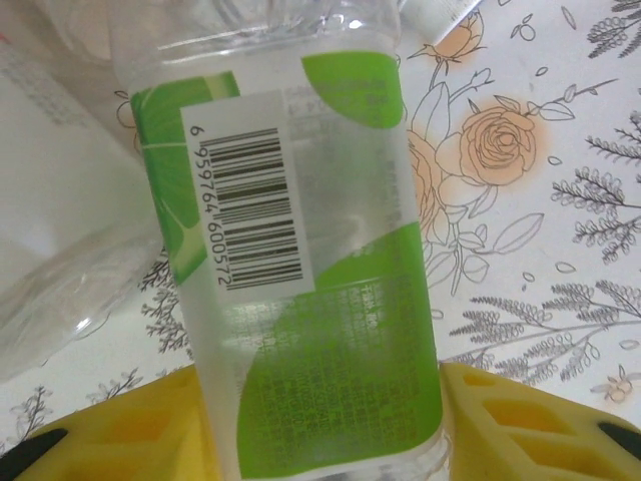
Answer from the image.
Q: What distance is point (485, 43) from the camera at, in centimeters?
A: I'd say 12.8 cm.
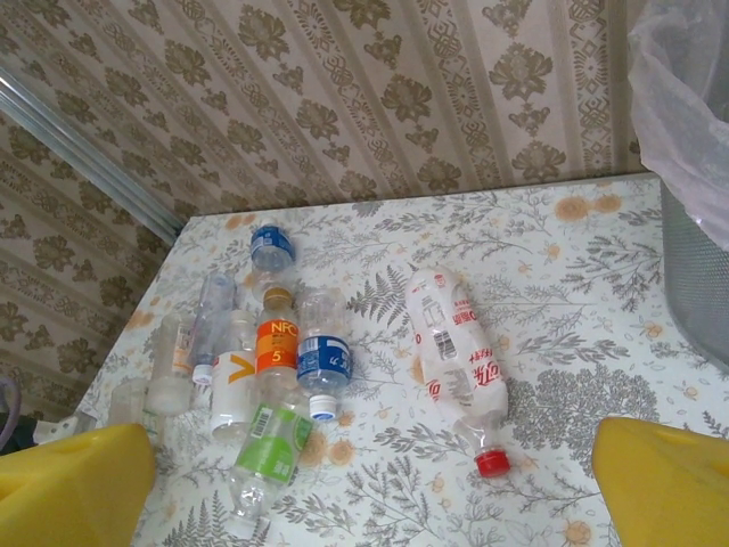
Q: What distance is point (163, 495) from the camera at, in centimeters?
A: I'd say 58.5 cm.
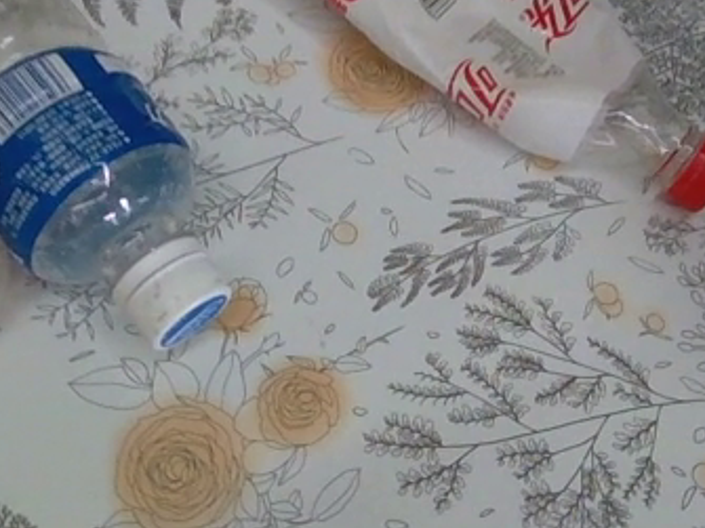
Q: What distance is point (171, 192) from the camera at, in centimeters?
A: I'd say 25.1 cm.
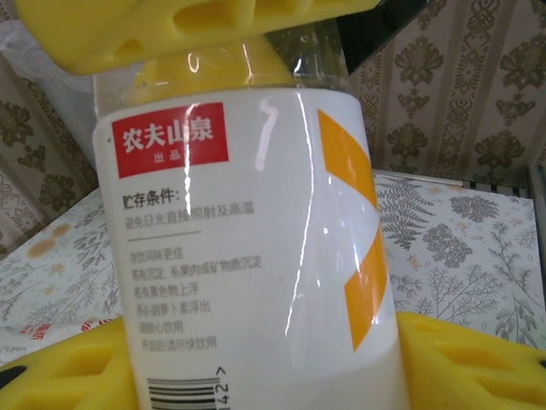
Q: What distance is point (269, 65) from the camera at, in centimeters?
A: I'd say 6.1 cm.
